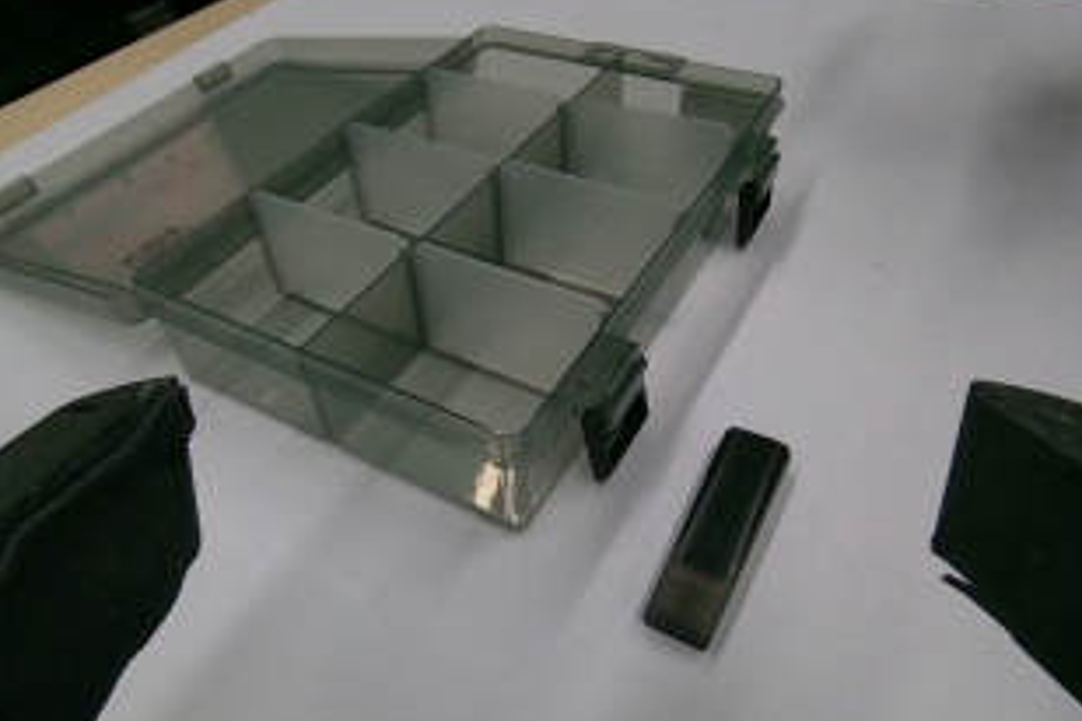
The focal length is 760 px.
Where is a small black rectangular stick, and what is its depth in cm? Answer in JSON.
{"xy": [747, 463], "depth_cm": 20.0}
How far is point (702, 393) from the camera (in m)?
0.230
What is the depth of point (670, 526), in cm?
19.8
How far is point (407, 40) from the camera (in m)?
0.350
